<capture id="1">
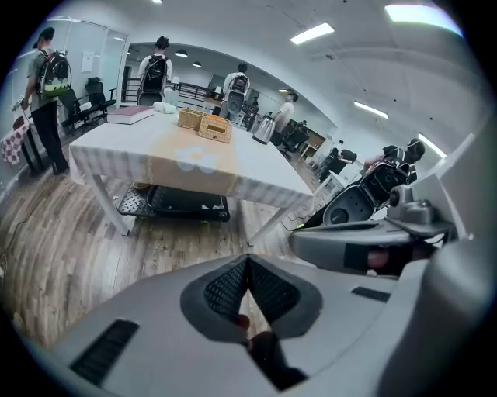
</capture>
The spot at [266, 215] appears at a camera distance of 148.9 cm.
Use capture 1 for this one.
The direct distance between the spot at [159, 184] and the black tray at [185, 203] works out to 53.2 cm.
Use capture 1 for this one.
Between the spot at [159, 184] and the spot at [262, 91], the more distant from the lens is the spot at [262, 91].
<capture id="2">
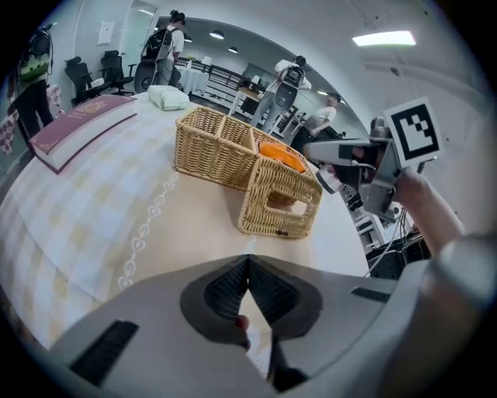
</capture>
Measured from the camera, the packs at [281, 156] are 22.6 cm away.
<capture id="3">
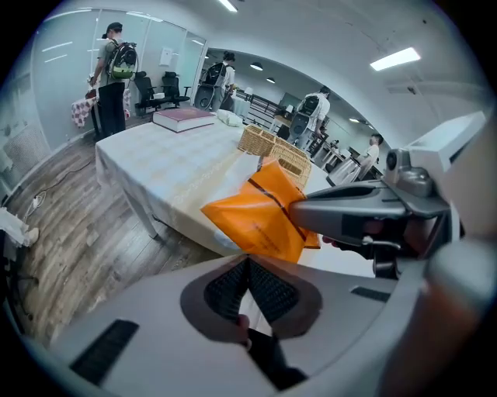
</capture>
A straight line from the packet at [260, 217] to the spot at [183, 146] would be 37.3 cm long.
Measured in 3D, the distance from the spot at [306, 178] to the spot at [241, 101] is 304.8 cm.
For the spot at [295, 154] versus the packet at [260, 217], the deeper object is the spot at [295, 154].
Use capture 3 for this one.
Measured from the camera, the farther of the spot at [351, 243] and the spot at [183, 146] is the spot at [183, 146].
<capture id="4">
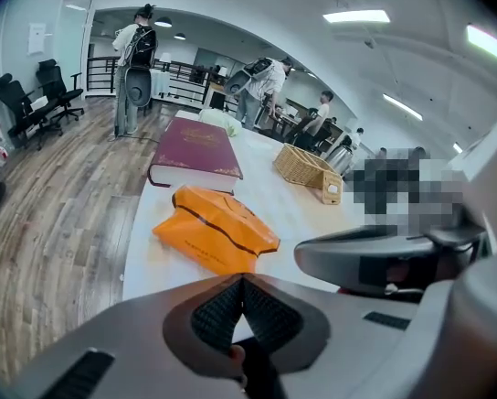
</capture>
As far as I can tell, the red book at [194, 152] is 26.7 cm from the camera.
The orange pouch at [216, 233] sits 14.5 cm from the camera.
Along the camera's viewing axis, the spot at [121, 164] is 105.3 cm out.
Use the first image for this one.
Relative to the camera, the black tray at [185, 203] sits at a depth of 88.9 cm.
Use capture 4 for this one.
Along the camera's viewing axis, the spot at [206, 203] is 14.9 cm out.
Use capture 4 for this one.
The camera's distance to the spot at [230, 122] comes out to 51.9 cm.
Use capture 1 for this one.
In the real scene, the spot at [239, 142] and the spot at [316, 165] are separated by 506.5 cm, point to point.
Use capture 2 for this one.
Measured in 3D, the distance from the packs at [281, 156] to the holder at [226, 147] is 11.7 cm.
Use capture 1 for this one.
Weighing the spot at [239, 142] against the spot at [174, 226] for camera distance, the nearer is the spot at [239, 142].
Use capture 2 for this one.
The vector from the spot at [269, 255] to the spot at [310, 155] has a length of 18.3 cm.
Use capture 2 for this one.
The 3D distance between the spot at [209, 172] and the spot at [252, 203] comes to 9.9 cm.
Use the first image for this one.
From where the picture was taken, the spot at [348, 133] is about 351.5 cm away.
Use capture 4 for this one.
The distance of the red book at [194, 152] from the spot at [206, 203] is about 16.9 cm.
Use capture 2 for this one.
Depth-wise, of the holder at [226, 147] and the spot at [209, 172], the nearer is the holder at [226, 147].
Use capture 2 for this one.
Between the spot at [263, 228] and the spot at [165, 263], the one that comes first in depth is the spot at [165, 263].
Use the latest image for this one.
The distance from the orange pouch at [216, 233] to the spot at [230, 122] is 51.1 cm.
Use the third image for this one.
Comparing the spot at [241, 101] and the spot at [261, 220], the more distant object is the spot at [241, 101].
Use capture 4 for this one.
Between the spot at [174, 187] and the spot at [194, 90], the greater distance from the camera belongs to the spot at [194, 90].
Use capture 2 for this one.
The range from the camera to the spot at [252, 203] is 18.4 cm.
